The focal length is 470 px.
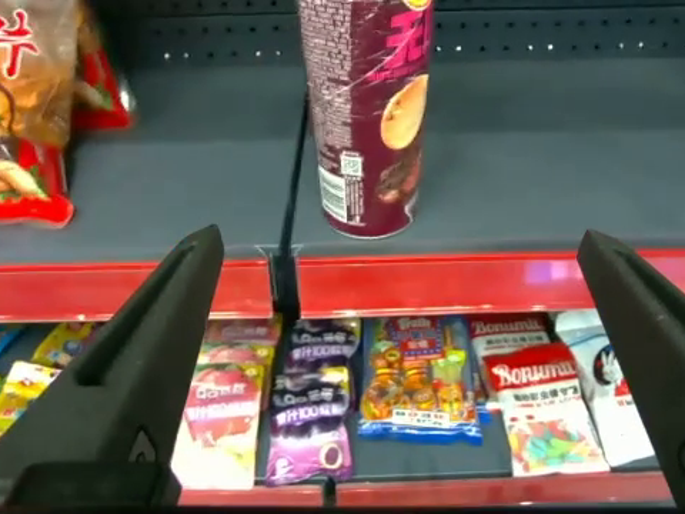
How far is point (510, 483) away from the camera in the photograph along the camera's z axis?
1.893 feet

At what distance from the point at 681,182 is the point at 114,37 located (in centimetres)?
55.0

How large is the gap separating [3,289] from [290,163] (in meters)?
0.216

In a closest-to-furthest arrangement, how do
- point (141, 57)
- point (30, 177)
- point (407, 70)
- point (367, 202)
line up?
point (407, 70) < point (367, 202) < point (30, 177) < point (141, 57)

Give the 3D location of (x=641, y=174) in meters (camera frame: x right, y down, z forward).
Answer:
(0.227, -0.062, 0.344)

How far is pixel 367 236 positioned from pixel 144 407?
22.6 cm

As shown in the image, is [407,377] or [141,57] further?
[407,377]

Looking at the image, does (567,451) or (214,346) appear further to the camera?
(214,346)

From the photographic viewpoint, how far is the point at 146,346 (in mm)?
88

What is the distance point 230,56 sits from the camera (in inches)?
19.71

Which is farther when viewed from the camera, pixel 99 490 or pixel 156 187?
pixel 156 187

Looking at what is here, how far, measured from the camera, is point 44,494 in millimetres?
62

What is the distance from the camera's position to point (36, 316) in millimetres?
338

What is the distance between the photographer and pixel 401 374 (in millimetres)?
647

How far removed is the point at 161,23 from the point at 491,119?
1.151 feet

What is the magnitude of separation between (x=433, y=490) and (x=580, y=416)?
0.218 m

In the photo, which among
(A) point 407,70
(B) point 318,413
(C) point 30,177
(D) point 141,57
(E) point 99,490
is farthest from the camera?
(B) point 318,413

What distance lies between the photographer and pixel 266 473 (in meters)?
0.591

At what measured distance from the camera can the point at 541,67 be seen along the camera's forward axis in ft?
1.593

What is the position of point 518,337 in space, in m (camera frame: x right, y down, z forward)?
(0.262, 0.120, 0.681)

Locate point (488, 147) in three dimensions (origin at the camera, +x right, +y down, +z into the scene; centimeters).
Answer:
(12.0, -8.9, 38.0)

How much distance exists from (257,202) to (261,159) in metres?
0.055

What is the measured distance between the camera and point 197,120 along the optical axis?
1.402 feet
